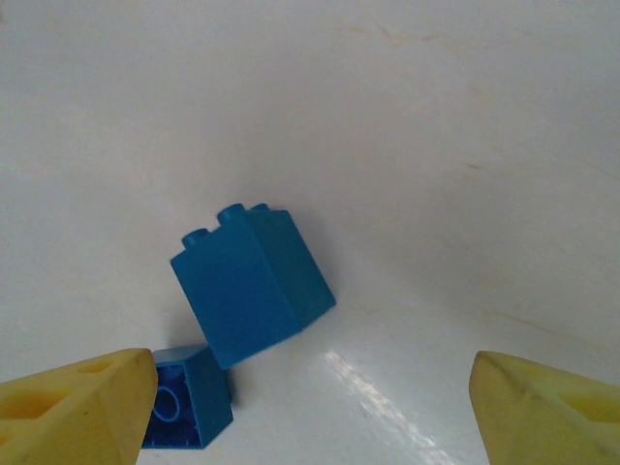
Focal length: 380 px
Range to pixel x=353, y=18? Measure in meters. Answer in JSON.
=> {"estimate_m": 0.125}
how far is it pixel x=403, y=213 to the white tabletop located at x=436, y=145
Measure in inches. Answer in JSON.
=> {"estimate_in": 0.9}
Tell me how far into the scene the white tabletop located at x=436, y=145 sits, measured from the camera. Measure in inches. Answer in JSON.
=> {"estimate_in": 4.6}
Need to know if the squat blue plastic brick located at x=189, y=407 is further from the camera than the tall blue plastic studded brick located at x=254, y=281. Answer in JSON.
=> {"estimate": true}
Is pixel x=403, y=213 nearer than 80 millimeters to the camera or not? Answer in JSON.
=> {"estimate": false}
